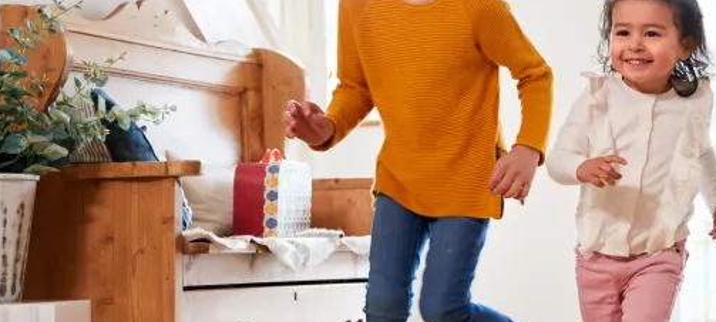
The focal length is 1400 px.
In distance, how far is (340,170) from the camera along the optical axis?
4.45 m

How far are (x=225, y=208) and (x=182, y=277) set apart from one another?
0.47 meters

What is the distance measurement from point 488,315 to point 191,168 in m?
0.61

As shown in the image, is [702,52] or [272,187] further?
[272,187]

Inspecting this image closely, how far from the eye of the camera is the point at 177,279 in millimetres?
2660

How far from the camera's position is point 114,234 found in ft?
8.96

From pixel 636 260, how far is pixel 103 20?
1.39 m

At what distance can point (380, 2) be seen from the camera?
101 inches

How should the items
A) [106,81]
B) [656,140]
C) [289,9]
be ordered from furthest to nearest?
[289,9] > [106,81] > [656,140]

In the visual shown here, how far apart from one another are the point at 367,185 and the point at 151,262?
75cm

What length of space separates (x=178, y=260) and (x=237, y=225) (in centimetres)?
46

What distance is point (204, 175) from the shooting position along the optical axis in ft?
10.3

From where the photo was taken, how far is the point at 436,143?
250 centimetres

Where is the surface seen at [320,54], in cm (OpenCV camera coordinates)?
(-12, -34, 456)

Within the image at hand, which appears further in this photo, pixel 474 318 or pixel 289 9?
pixel 289 9

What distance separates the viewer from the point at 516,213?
4.10 m

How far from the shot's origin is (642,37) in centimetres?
240

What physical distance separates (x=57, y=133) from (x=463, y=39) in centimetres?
78

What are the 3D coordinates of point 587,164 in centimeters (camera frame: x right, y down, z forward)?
(38, 1, 227)

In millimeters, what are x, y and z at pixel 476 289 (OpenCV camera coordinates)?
(351, 383, 4149)

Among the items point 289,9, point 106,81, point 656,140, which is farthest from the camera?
point 289,9

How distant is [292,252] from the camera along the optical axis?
2867 mm

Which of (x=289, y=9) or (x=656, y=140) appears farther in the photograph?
(x=289, y=9)
